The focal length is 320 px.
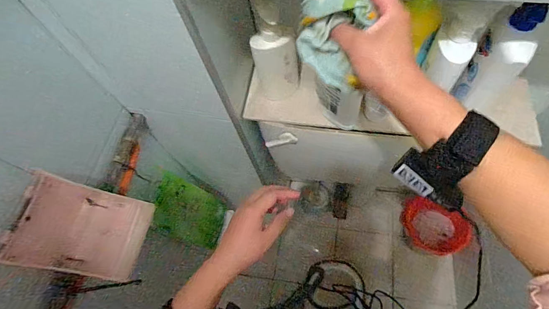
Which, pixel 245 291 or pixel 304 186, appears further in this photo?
pixel 304 186

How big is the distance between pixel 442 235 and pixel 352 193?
40.8 cm

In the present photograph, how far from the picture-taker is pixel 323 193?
1.44m

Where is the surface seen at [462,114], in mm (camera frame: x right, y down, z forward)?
(157, -33, 249)

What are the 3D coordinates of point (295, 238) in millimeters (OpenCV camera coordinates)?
(98, 376, 1444)

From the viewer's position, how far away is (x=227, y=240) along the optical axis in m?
0.41

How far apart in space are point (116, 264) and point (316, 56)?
0.49 metres

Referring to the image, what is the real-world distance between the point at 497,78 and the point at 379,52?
32.9cm

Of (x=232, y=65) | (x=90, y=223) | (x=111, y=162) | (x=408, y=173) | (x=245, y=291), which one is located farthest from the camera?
(x=111, y=162)

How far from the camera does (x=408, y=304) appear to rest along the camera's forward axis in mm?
1299

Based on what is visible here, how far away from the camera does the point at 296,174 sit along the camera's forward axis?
1417 millimetres

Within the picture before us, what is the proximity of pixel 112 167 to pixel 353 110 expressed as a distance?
0.52 meters

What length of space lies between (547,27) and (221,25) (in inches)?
25.55

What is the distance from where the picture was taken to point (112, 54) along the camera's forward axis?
62.8 cm

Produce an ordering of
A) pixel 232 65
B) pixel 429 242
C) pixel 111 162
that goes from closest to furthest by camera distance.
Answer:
pixel 232 65, pixel 111 162, pixel 429 242

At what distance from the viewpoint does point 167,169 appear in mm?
839

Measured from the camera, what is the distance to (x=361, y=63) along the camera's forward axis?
0.911 feet

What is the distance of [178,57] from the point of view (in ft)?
2.50

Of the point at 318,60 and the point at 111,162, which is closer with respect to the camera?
the point at 318,60

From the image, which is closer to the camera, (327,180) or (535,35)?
(535,35)

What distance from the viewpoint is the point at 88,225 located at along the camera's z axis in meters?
0.64

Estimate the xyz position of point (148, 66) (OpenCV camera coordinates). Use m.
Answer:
(-0.273, -0.194, 0.711)

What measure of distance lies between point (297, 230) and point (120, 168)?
35.77 inches
